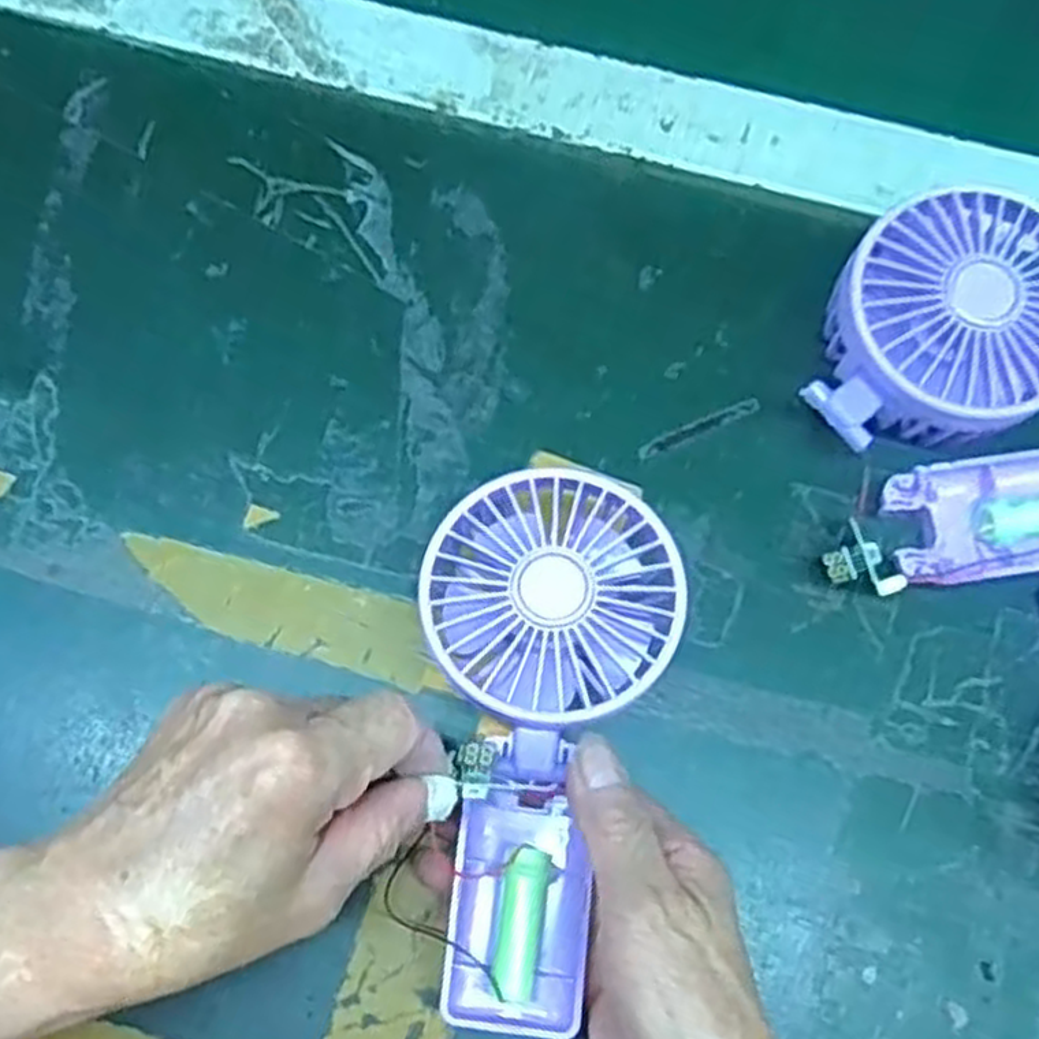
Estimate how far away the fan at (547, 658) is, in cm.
33.1
